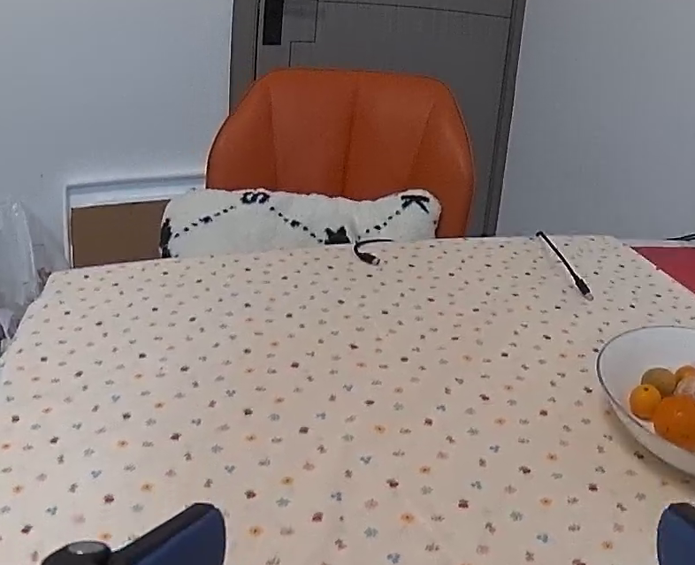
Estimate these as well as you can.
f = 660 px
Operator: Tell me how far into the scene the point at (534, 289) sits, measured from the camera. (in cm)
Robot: Around 67.4 centimetres
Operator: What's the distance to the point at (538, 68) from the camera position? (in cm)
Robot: Around 188.5 centimetres
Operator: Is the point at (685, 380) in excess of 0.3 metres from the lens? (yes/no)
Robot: Yes
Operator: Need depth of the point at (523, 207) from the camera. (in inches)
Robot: Around 79.9 inches
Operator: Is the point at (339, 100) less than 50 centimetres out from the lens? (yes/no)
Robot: No
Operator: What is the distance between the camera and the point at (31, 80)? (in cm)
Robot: Around 166.8 centimetres
